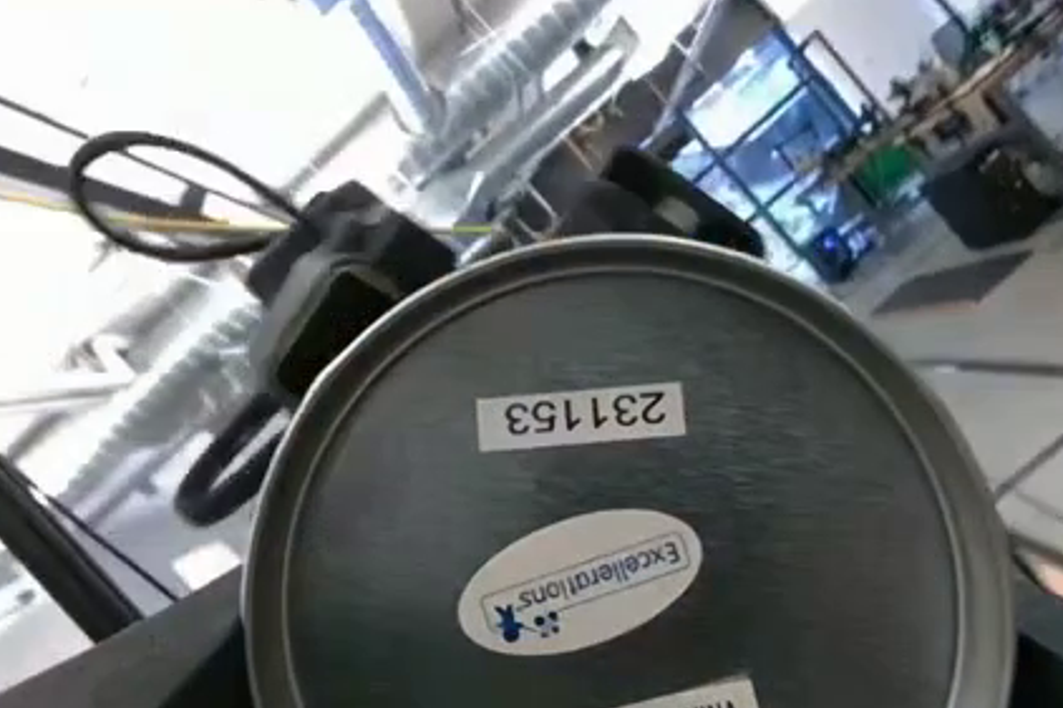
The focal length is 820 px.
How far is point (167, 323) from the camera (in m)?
5.053
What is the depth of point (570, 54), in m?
5.506
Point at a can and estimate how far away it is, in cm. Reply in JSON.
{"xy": [628, 608], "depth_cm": 7.4}
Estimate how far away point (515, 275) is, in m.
0.079
